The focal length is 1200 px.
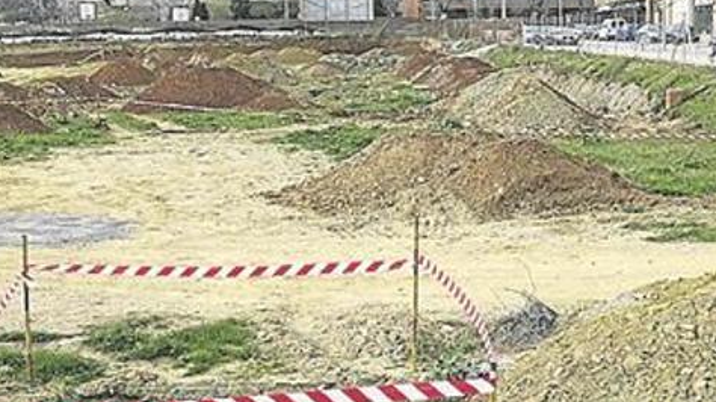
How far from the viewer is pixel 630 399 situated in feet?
27.1

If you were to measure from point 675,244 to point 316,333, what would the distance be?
6882 millimetres

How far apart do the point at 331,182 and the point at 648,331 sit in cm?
1386

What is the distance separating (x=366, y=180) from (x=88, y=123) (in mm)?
16969

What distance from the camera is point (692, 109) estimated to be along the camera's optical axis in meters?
35.2

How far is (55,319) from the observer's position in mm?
13655

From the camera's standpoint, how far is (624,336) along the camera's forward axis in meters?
9.02

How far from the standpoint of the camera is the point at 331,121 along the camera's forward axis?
121 ft

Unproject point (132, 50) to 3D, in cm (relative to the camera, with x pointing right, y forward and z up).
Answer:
(-1368, 7250, 911)

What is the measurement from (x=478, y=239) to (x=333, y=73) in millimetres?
41929

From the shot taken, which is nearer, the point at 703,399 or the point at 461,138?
the point at 703,399

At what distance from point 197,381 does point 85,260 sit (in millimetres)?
6949

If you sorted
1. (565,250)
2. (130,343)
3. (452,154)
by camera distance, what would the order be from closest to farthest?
(130,343) → (565,250) → (452,154)

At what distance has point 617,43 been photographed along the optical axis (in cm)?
6212

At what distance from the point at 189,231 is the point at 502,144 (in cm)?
604

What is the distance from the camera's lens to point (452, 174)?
21608mm

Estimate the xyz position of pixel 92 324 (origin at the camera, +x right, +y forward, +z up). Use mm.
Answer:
(-2994, 13414, -1389)

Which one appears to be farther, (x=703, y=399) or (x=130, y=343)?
(x=130, y=343)

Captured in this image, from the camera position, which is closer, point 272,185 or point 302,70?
point 272,185

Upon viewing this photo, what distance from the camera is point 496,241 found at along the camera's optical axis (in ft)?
59.8

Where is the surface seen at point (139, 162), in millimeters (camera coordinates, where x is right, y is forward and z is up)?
(-5225, 28589, 925)

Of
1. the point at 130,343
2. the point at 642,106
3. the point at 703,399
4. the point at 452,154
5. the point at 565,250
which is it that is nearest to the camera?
the point at 703,399

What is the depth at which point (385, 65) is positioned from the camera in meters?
65.2
